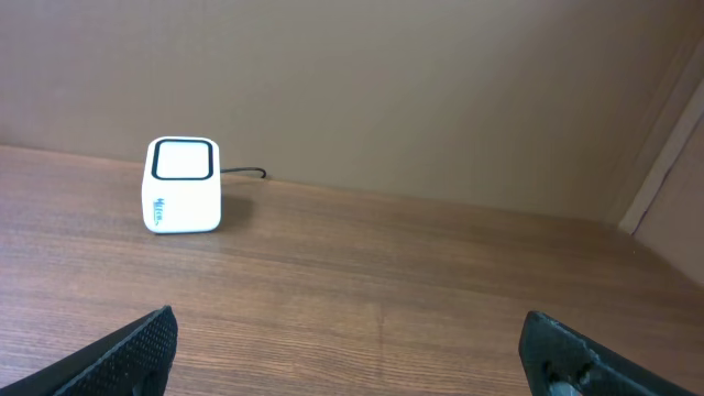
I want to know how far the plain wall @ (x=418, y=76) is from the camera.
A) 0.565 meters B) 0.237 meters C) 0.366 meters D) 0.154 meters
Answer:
A) 0.565 meters
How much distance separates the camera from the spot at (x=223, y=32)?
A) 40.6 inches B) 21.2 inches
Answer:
B) 21.2 inches
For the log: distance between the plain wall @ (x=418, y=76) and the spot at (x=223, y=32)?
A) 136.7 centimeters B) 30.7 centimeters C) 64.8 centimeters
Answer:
B) 30.7 centimeters
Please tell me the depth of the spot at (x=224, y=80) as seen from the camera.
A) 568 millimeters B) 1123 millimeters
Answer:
A) 568 millimeters
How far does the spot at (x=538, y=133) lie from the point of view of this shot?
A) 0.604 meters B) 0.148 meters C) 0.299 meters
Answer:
A) 0.604 meters
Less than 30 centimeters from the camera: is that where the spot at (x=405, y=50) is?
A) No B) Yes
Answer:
A) No
